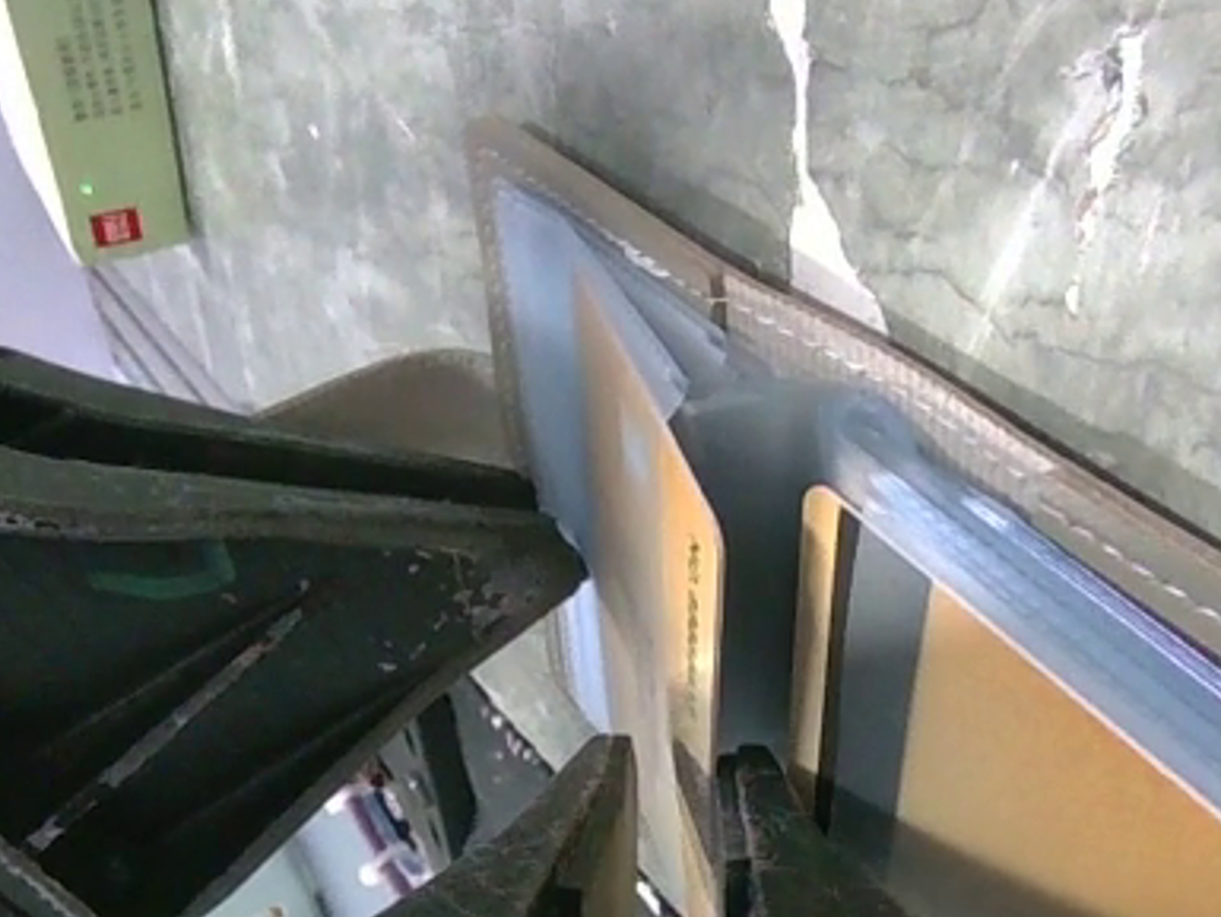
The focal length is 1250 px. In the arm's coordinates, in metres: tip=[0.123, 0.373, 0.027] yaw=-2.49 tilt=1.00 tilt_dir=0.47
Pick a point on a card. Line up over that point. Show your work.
Card: pixel (1000, 804)
Spot straight below the gripper: (802, 704)
Gap right in the image ~ 0.036 m
Gap up in the image ~ 0.021 m, after correcting for the viewing angle (in raw pixels, the point is below the landing spot)
Image right, in the arm's axes = (cos(yaw), sin(yaw)) = (cos(-2.49), sin(-2.49)) = (-0.795, -0.606)
Image up, in the arm's axes = (-sin(yaw), cos(yaw)) = (0.606, -0.795)
Move = gap right * image right + gap up * image up = 0.036 * (-0.795, -0.606) + 0.021 * (0.606, -0.795) = (-0.016, -0.039) m
Goal = tip + move = (0.123, 0.373) + (-0.016, -0.039) = (0.107, 0.334) m
Length of the move = sqrt((-0.016)**2 + (-0.039)**2) = 0.042 m
Lined up already (within 0.02 m)? 0.042 >= 0.02, so no
